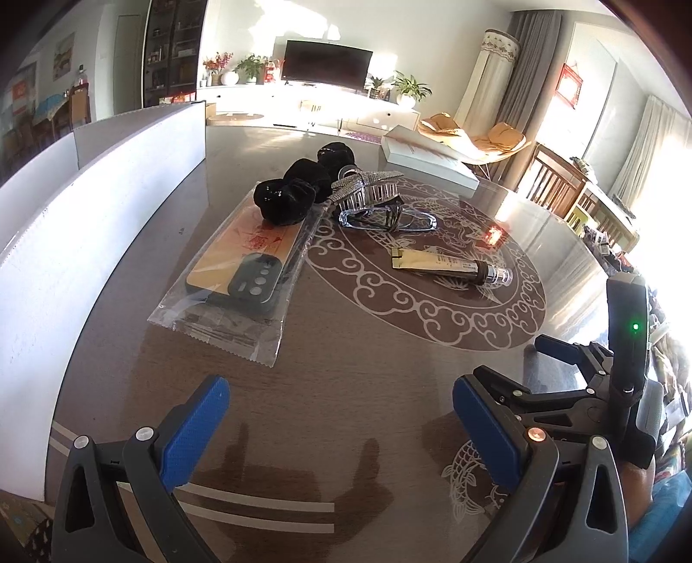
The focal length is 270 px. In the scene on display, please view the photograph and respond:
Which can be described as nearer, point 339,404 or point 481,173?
point 339,404

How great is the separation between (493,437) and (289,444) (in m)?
0.107

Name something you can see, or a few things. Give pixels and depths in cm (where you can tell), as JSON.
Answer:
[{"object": "bagged phone case", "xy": [242, 277], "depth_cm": 18.6}, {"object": "gold tube", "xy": [446, 266], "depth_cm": 24.4}, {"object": "white panel", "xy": [86, 208]}, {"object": "brown table", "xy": [346, 368], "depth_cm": 17.1}, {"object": "flat white box", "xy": [428, 160], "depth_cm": 44.9}]

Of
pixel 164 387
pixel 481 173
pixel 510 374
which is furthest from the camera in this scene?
pixel 481 173

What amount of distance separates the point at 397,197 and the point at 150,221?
0.283 meters

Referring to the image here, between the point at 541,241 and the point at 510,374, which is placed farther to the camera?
the point at 541,241

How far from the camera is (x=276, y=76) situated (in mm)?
2014

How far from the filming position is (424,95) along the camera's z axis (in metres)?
2.135

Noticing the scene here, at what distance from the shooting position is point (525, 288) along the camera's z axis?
28.1 centimetres

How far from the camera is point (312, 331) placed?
0.606 feet

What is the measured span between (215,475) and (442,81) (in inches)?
130.90

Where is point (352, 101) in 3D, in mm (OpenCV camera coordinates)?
(148, -2065, 2203)

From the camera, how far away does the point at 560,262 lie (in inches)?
14.75

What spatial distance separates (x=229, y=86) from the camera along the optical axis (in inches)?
78.24

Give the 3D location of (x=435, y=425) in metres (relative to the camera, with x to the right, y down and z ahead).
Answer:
(0.064, 0.083, 0.154)

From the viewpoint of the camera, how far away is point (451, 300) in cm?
23.4

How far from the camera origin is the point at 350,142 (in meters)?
0.502

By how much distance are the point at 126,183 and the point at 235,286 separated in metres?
0.160
